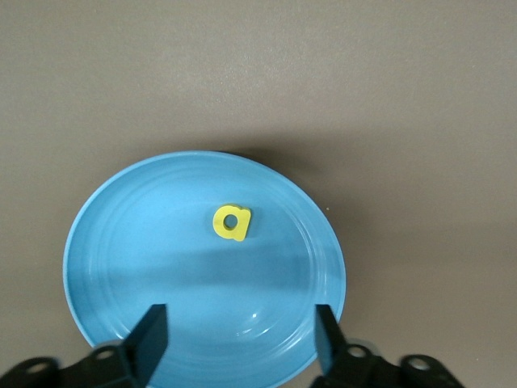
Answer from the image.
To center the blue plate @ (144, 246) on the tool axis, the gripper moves 3 in left and 1 in up.
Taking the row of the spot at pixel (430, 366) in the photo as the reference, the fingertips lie above it.
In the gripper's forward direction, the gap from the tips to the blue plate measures 3 in.
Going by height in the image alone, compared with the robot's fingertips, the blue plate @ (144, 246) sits higher.
